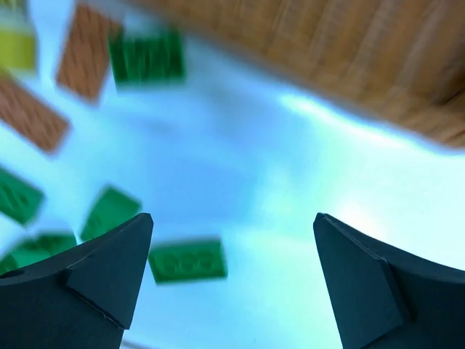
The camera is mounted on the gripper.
Q: In image terms, which way, left or right, should the gripper shift to go from the dark green brick seen at (19,199) over to the dark green lego seen at (192,261)?
A: right
Q: Were the photo printed and hung upside down on a wall, which of the dark green brick seen at (19,199) or the dark green lego seen at (192,261) would be seen nearer the ceiling?
A: the dark green lego
Q: If the dark green lego seen at (192,261) were moved slightly rightward in the frame, would it get farther from the dark green brick seen at (19,199) in the image?
A: yes
